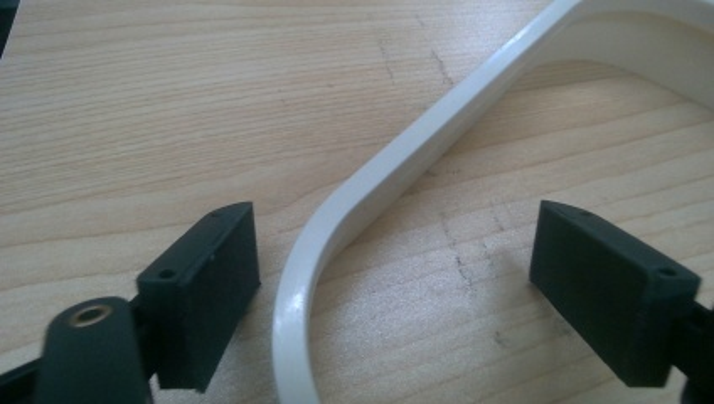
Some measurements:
Query: Give the depth of point (406, 206) relative to the camera.
Options: 19 millimeters | 34 millimeters | 63 millimeters | 115 millimeters
Result: 115 millimeters
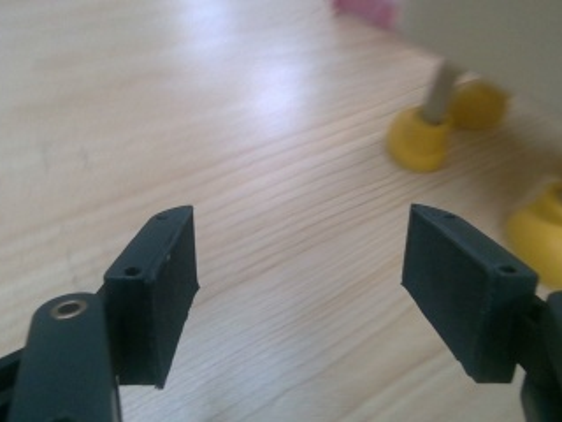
Query: Give the depth of point (120, 60) relative to the camera.
Options: 281 millimeters | 145 millimeters | 543 millimeters
Result: 281 millimeters
